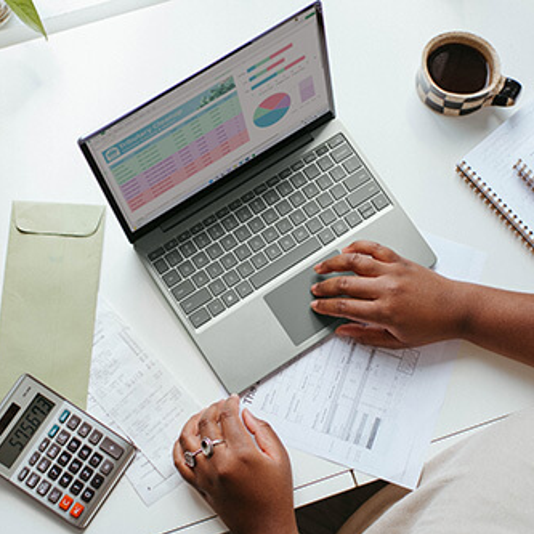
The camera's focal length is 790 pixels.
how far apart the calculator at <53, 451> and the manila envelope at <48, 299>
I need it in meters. 0.157m
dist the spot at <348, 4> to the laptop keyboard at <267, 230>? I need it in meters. 0.296m
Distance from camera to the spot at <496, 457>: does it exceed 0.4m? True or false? True
